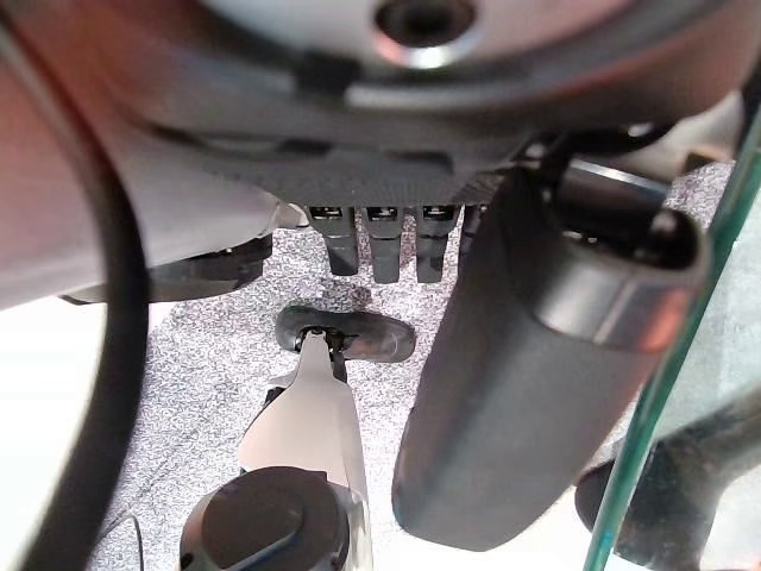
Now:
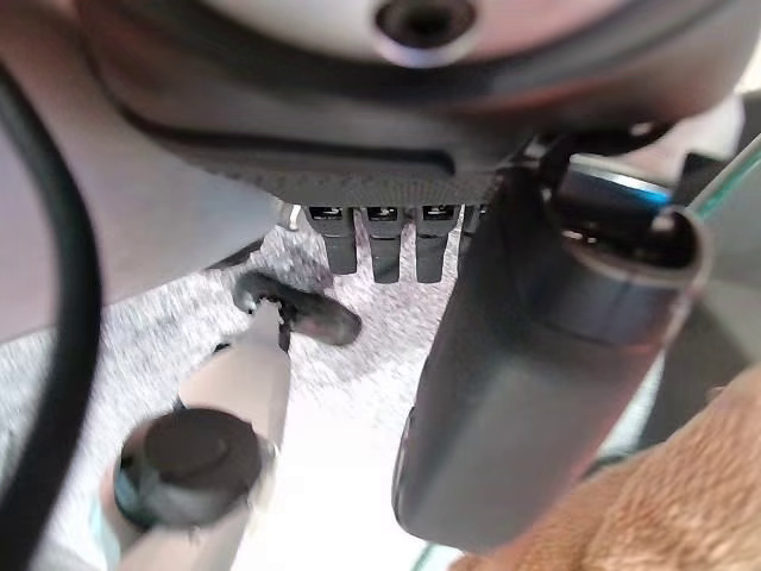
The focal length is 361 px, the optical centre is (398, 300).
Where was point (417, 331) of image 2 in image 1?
hidden
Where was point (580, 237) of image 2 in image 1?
on the gripper
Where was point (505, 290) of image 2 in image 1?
on the gripper
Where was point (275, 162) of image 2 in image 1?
on the gripper
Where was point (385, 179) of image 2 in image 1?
on the gripper
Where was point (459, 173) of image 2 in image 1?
on the gripper
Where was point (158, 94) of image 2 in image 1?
on the gripper
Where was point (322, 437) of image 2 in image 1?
hidden
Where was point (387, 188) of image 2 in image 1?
on the gripper
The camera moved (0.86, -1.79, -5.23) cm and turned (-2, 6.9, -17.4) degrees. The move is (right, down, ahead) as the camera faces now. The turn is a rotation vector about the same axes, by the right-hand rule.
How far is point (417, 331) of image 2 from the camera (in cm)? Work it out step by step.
In image 1: hidden, so can't triangulate
Depth by eye ~ 61.3 cm
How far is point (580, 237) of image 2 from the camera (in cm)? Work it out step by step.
In image 1: it moves with the camera, so can't triangulate
Depth by eye ~ 5.3 cm
